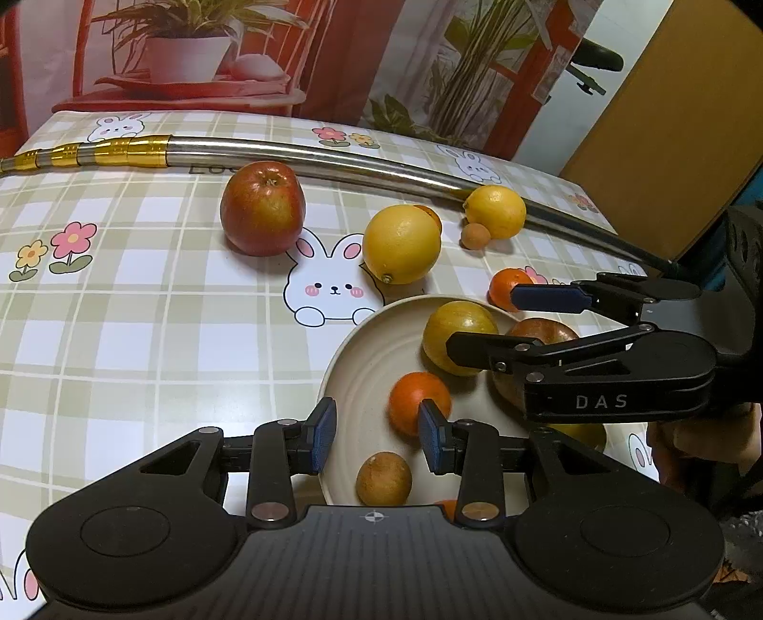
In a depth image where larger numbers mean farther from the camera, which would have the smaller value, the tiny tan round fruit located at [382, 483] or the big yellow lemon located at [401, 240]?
the tiny tan round fruit

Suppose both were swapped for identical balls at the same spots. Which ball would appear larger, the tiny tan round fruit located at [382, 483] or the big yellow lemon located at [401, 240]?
the tiny tan round fruit

